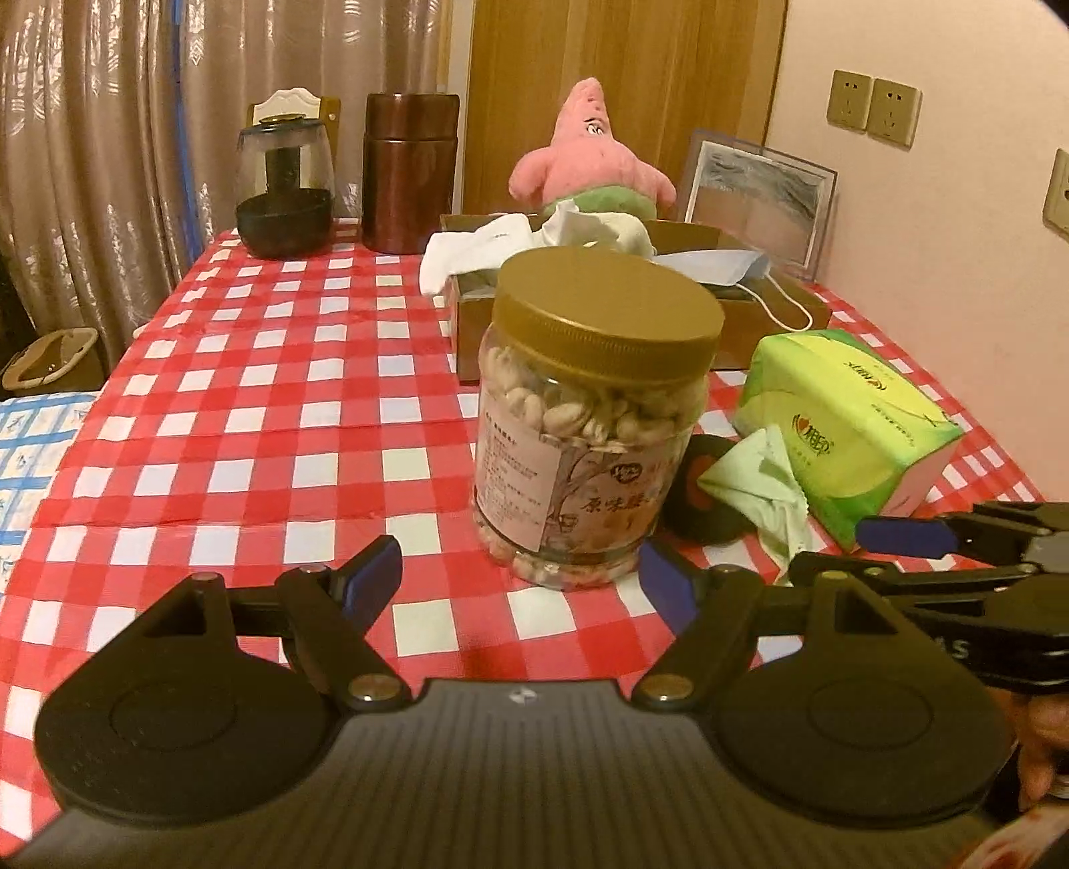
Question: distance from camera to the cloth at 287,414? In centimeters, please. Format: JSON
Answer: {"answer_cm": 31.1}

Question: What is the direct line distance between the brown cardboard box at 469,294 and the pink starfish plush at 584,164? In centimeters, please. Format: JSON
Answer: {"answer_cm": 32.0}

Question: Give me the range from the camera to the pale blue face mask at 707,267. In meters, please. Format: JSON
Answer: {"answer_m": 0.411}

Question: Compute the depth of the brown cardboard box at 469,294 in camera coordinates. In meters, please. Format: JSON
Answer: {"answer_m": 0.335}

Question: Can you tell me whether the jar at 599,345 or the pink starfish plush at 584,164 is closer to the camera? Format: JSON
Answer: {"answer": "jar"}

